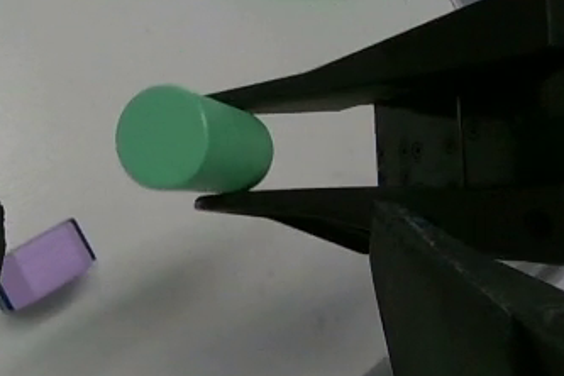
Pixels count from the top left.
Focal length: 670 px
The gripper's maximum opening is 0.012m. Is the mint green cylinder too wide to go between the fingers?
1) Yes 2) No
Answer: 1)
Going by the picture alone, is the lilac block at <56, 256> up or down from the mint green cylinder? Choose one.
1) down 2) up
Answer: 1)
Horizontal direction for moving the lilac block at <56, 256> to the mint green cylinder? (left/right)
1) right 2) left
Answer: 1)
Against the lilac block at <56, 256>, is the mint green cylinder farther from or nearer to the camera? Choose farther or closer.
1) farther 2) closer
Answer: 2)
